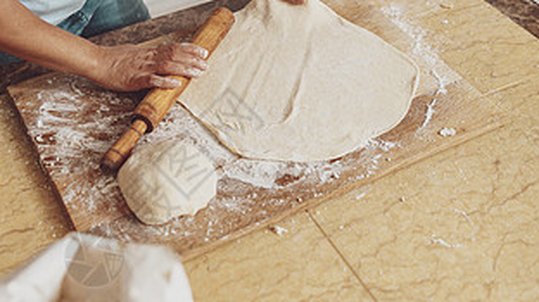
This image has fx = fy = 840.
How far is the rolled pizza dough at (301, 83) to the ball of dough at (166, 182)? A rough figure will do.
Roughly 0.3 m in a straight line.
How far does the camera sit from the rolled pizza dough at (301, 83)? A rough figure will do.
It's about 1.3 m away.
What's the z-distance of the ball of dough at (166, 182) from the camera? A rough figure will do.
Maybe 1.1 m.
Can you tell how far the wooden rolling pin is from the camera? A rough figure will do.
Approximately 1.2 m.
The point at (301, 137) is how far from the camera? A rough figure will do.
Close to 1.2 m.
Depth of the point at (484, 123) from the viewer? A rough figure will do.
Its depth is about 1.2 m.
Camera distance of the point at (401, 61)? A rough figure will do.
1.3 m or so.
